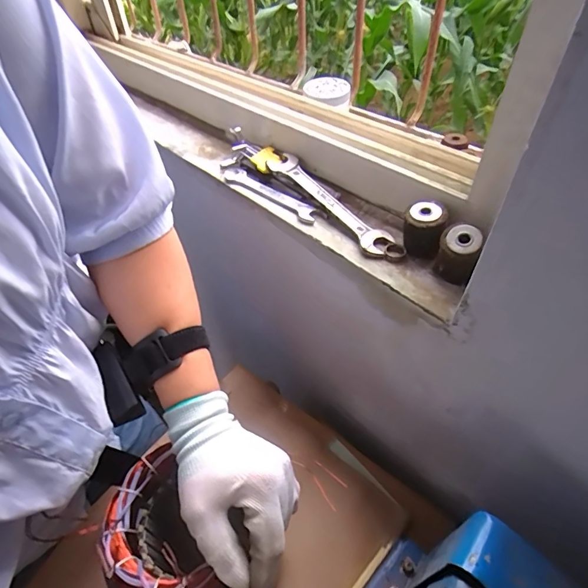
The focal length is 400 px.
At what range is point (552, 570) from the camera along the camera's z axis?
256 mm

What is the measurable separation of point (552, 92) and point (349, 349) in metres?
0.339

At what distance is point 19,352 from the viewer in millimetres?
231

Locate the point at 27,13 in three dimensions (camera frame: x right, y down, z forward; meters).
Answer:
(-0.148, -0.156, 0.220)

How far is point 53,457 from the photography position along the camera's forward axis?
0.847ft

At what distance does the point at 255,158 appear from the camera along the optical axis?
1.636ft

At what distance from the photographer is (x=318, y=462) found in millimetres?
527

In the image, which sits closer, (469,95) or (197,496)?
(197,496)

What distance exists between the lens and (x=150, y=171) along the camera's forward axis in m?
0.314

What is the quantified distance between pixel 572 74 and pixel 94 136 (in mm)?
289

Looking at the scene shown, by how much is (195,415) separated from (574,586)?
0.286m

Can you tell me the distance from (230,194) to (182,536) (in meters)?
0.391

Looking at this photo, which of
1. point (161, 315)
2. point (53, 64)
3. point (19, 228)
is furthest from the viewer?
point (161, 315)

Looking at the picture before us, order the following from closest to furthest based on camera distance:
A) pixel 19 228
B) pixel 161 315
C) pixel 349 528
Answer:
1. pixel 19 228
2. pixel 161 315
3. pixel 349 528

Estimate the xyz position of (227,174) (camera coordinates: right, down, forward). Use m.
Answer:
(-0.087, -0.155, 0.514)

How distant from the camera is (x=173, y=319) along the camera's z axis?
341mm

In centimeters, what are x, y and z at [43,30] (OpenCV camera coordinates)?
(-14.4, -15.1, 22.8)

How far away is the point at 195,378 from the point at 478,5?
5.217 ft

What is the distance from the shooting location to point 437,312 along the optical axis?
13.56 inches

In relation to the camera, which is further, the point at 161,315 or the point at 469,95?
the point at 469,95

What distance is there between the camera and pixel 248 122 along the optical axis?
1.781 ft

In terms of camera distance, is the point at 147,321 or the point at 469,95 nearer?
the point at 147,321

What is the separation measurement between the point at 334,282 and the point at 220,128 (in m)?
0.321
